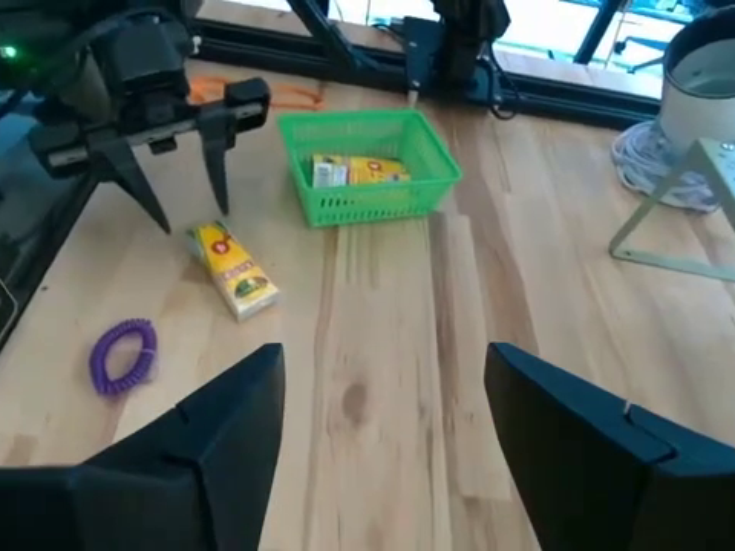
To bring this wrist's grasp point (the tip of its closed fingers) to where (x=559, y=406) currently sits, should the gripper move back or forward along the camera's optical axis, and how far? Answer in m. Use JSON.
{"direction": "back", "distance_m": 0.033}

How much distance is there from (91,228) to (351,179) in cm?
23.5

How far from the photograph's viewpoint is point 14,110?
1610mm

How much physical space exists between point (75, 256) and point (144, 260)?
0.177 ft

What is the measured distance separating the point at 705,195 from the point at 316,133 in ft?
1.453

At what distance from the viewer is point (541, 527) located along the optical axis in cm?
8.5

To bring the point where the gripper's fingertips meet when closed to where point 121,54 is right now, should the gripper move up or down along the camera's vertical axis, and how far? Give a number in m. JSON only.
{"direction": "up", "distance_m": 0.171}

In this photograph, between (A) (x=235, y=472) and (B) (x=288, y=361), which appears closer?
(A) (x=235, y=472)

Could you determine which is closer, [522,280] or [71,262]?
[71,262]

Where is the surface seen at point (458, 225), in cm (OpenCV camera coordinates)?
(9.1, -5.0, 50.3)

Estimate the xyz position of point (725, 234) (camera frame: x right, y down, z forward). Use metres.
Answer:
(0.405, -0.046, 0.574)

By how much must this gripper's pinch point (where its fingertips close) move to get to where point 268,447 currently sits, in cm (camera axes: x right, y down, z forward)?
(-2.4, 1.2, -2.2)

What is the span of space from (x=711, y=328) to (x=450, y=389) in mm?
277

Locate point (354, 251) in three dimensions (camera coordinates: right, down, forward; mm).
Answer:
(-12, -22, 454)

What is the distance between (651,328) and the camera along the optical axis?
0.459 metres

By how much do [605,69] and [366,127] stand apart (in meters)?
0.507

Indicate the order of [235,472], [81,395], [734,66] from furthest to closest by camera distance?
[734,66], [81,395], [235,472]

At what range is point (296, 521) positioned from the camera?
0.300 metres

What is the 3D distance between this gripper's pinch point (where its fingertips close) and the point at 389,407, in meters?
0.263

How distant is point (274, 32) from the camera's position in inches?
25.95

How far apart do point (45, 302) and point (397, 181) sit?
32.0 cm

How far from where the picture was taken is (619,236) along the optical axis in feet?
1.633

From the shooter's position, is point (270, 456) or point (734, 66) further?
point (734, 66)

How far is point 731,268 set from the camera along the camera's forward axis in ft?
1.755

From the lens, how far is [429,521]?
0.315m

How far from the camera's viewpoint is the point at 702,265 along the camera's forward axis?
1.741 ft

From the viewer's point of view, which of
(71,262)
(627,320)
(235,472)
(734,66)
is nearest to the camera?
(235,472)
